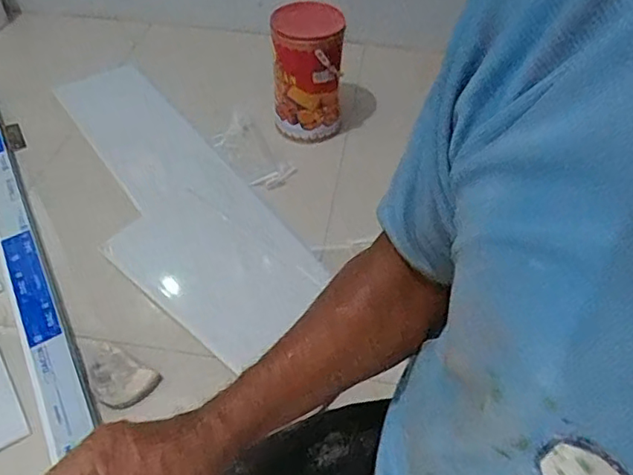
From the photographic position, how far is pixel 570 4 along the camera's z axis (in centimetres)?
22.1

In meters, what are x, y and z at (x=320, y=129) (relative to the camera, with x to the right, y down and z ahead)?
(0.010, -0.233, 1.219)

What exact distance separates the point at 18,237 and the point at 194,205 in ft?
1.011

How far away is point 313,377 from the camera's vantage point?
46.4 centimetres

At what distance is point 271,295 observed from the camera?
105.5 cm

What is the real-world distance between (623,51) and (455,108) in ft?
0.288

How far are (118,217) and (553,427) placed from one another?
1.219m

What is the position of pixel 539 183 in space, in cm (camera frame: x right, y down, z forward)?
(9.1, -2.2, 22.9)

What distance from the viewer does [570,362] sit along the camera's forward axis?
0.723ft

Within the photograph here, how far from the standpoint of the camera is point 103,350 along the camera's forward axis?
2.829ft

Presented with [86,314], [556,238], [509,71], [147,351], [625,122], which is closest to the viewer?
[625,122]

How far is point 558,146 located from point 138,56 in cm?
143.0

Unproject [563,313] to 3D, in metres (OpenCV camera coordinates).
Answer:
(0.097, 0.030, 0.221)

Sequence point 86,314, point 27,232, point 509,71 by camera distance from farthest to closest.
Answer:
point 86,314
point 27,232
point 509,71

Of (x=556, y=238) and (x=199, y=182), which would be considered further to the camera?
(x=199, y=182)

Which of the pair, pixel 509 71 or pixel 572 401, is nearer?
pixel 572 401

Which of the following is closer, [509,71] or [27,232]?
[509,71]

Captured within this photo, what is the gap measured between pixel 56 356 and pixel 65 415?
9.6 centimetres

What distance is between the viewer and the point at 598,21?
212 millimetres

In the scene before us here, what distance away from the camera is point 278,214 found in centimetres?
111.5

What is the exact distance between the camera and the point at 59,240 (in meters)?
1.233

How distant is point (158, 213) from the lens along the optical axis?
3.496 feet
